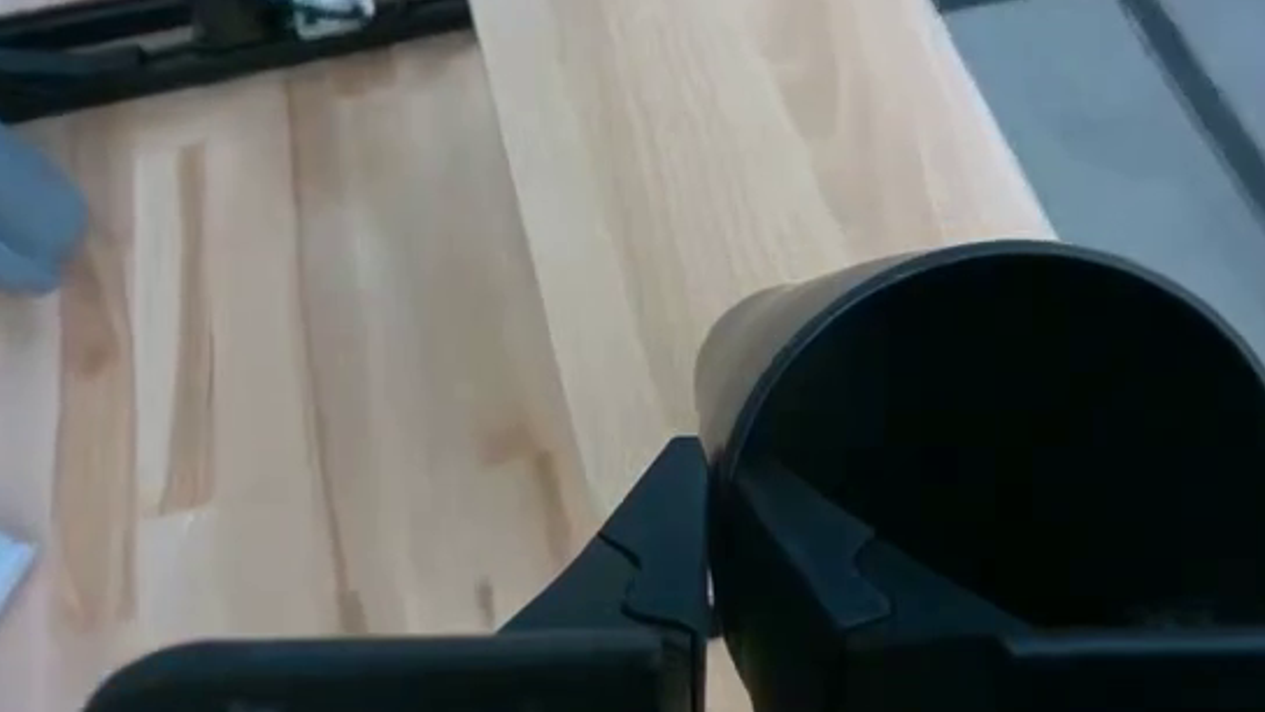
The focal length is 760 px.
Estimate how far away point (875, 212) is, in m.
0.290
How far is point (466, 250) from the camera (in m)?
0.454
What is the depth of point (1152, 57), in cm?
157.7
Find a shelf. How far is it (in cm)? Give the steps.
Position in the image: (682, 182)
Opposite edges: (525, 220), (986, 110)
Apparent size = sqrt((986 - 525)^2 + (220 - 110)^2) = 474 px
True size: about 19.1 cm
Distance = focal length * true size / apparent size = 760 * 19.1 / 474 = 30.6 cm
